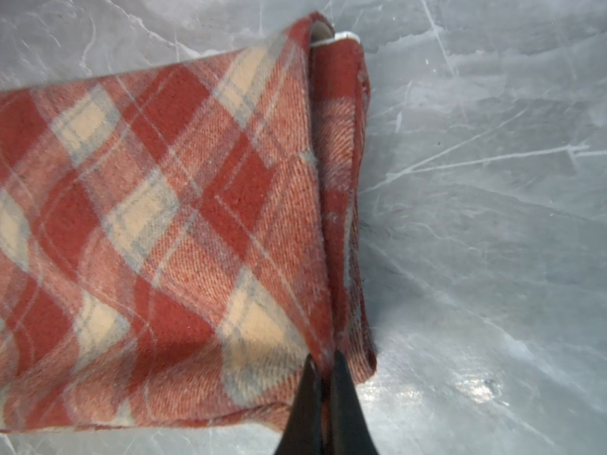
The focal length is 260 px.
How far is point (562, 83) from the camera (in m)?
0.133
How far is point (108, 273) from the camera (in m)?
0.173
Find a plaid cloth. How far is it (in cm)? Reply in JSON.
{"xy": [164, 212], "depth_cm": 16.5}
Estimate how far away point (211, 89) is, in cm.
16.8
